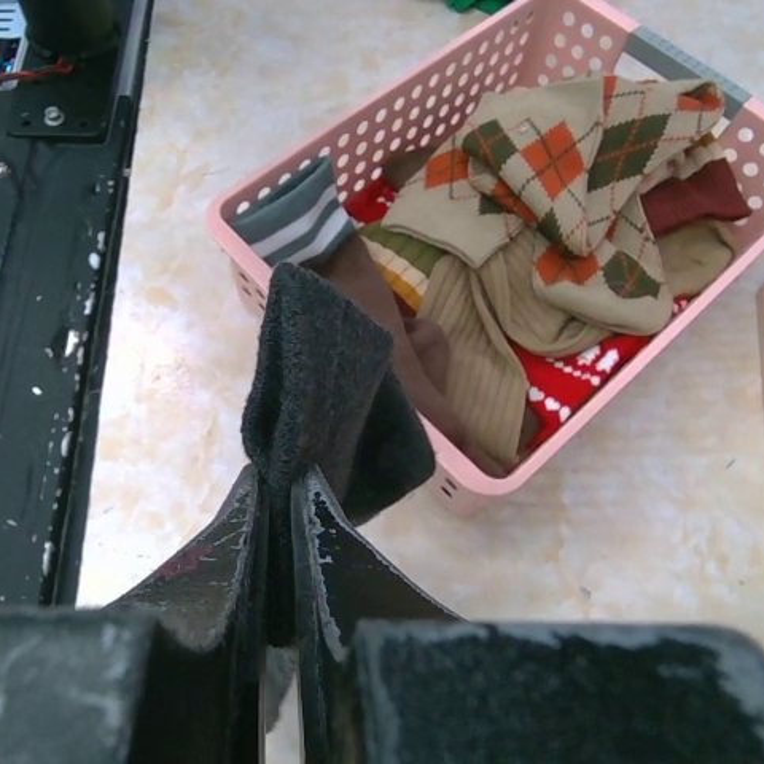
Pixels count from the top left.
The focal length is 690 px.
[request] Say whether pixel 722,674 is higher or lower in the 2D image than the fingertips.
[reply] lower
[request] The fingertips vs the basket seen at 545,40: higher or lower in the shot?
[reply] lower
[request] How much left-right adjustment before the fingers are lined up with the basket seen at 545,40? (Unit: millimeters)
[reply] right: 166 mm
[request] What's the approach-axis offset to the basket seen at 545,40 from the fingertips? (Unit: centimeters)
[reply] 39.0 cm
